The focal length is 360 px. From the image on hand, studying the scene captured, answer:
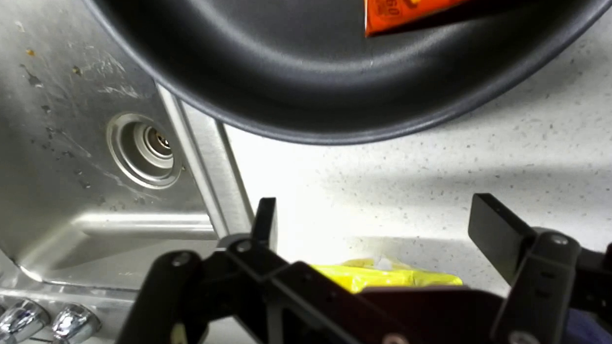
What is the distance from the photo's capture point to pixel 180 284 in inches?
3.83

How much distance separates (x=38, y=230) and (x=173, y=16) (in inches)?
17.27

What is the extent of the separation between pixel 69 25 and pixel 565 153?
482 mm

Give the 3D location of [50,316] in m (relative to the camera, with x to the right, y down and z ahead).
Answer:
(-0.350, 0.199, 0.493)

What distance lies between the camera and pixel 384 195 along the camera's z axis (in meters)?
0.267

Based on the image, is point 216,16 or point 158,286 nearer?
point 158,286

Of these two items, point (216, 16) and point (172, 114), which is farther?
point (172, 114)

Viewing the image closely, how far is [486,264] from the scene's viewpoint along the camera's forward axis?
0.878 ft

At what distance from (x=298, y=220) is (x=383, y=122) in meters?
0.137

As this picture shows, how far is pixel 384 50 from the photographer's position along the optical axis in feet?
0.711

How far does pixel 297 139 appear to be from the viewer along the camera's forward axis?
0.660 feet

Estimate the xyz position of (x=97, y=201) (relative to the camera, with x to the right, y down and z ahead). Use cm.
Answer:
(-30.3, 4.3, 52.5)

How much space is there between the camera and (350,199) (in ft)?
0.909

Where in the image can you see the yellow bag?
(391, 277)

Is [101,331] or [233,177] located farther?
[101,331]

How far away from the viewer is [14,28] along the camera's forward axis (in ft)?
1.385

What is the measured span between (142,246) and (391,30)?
1.371 feet

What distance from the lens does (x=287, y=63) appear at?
9.17 inches
